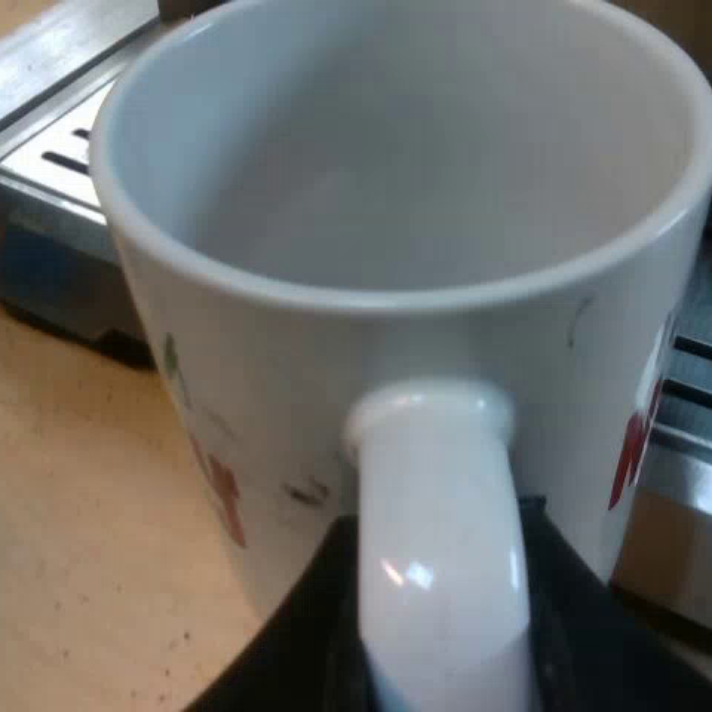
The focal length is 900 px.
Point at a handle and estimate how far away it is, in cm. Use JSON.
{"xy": [444, 582], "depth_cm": 8.5}
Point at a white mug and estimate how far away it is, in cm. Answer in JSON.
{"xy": [407, 223], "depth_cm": 17.8}
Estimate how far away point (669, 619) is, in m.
0.246
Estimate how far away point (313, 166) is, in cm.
16.6
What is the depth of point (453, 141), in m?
0.166
